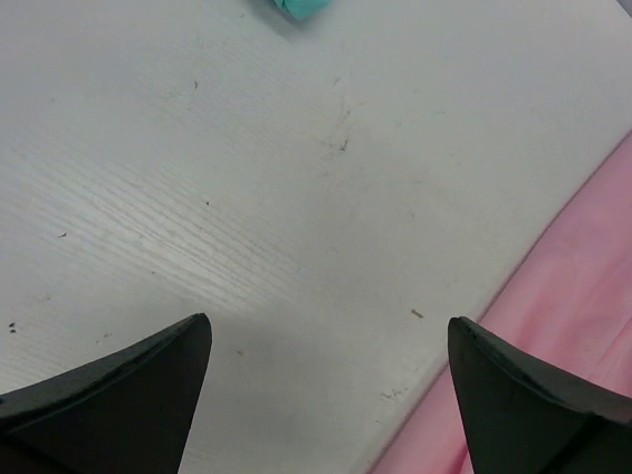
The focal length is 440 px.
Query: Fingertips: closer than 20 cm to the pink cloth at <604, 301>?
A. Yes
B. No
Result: B
